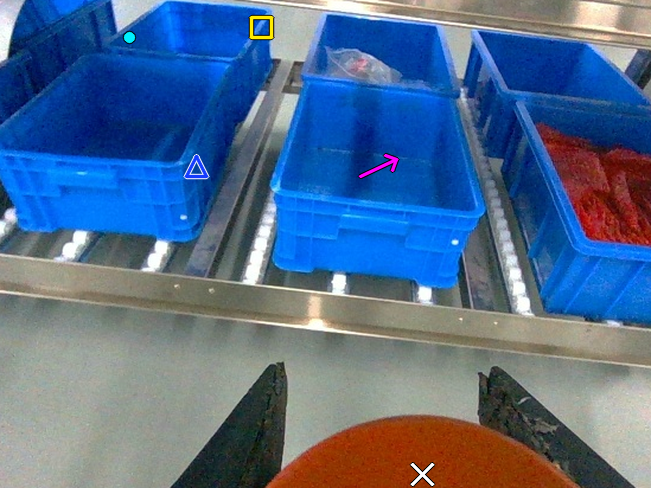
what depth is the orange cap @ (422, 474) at 6.1 centimeters.
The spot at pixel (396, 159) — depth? 110.9 centimeters.
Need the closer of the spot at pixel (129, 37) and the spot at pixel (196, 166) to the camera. The spot at pixel (196, 166).
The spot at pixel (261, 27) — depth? 127.0 centimeters.
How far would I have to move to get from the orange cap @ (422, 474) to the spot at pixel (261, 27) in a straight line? 136.3 centimeters.
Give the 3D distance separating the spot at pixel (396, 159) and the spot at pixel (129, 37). 73.9 centimeters.
